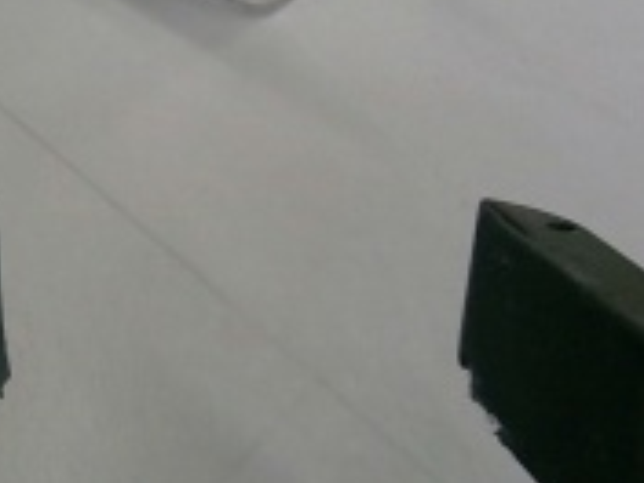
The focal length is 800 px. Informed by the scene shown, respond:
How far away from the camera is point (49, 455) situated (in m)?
0.16

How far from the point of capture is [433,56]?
23.4 cm

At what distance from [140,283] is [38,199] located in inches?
1.51

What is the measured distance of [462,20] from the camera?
24.3 centimetres

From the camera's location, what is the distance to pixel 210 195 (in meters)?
0.20

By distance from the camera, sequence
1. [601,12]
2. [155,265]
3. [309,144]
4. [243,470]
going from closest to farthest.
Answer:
1. [243,470]
2. [155,265]
3. [309,144]
4. [601,12]

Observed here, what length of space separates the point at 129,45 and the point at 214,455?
0.13 m

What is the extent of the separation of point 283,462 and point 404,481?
0.02 meters

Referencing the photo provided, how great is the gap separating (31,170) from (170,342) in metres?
0.06

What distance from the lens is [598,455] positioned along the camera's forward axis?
8.6cm

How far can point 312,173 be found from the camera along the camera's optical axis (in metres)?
0.21

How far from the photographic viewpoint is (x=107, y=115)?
215 mm

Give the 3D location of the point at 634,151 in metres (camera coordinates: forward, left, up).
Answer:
(0.220, -0.077, 0.023)

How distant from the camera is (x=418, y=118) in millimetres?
221

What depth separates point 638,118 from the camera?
0.23 meters

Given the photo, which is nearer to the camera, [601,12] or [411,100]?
[411,100]

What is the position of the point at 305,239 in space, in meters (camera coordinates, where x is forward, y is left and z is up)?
(0.197, 0.005, 0.001)

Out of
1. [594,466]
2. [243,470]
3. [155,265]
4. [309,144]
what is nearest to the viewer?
[594,466]

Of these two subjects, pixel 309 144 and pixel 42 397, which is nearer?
pixel 42 397

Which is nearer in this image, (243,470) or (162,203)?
(243,470)

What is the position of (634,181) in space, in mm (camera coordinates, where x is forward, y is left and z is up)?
(215, -75, 15)

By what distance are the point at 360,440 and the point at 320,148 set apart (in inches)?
3.09

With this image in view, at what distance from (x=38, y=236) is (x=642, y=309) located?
149 millimetres
